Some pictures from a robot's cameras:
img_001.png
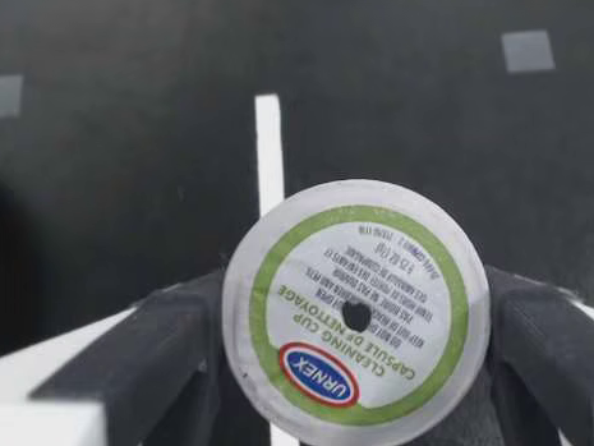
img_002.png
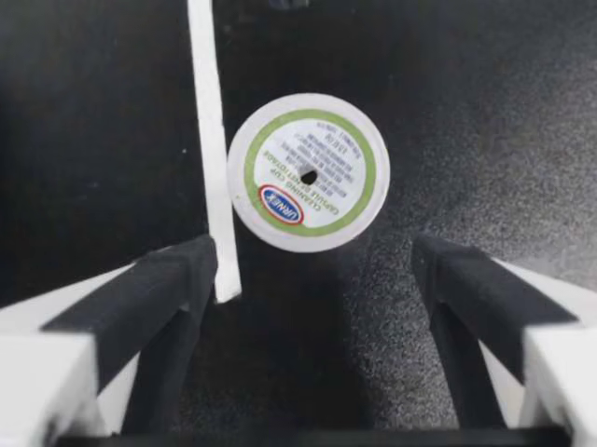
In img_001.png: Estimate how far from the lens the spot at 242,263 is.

Looks like 117 millimetres.

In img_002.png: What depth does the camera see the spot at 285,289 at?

Approximately 204 millimetres.

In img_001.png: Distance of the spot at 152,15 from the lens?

324 millimetres.

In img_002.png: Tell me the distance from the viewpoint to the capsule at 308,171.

Approximately 206 millimetres.

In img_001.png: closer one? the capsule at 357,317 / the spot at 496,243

It's the capsule at 357,317.

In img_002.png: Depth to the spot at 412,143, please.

212 millimetres, roughly.

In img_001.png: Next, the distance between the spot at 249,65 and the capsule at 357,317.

approx 212 millimetres

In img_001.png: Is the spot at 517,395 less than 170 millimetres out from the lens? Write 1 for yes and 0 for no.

1

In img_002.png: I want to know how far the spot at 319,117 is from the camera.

That's 210 millimetres.

